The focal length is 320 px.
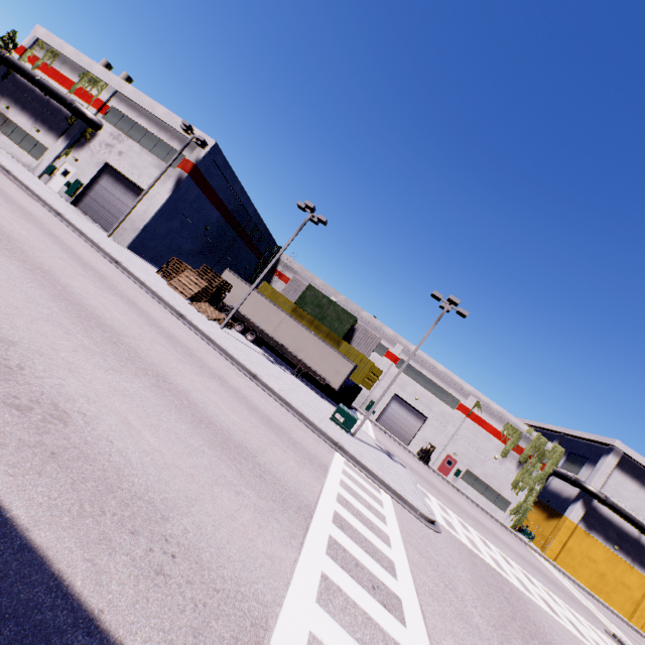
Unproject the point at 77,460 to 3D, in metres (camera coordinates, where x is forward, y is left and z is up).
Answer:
(4.16, 3.17, -1.77)

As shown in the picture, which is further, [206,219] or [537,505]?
[537,505]

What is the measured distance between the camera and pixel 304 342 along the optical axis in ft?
94.4

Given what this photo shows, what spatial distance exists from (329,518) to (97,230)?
24.5 m

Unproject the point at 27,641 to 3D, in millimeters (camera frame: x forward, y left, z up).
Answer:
(2385, 2180, -2359)

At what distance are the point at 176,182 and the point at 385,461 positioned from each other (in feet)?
82.6

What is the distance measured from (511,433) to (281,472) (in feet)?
133

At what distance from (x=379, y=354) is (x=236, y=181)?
26759 mm

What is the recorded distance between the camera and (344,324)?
33.1 m

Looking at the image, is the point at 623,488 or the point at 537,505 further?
the point at 537,505

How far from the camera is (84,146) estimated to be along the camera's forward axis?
89.4ft

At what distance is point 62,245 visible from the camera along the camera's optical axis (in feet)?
44.2

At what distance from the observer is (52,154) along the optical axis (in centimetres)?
2719

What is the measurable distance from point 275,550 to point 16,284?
26.4 ft

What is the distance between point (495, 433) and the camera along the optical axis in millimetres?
39656

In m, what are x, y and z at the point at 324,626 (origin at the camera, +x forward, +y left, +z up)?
(4.52, -0.02, -4.25)

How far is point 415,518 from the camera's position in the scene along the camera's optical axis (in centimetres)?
1316

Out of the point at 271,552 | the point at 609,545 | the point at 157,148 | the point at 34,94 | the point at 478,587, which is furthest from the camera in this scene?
the point at 609,545

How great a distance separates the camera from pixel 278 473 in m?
8.01

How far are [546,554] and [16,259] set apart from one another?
171 ft

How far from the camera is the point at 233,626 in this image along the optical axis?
359 cm

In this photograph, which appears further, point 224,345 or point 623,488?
point 623,488

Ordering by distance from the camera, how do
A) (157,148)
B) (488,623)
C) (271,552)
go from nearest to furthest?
1. (271,552)
2. (488,623)
3. (157,148)
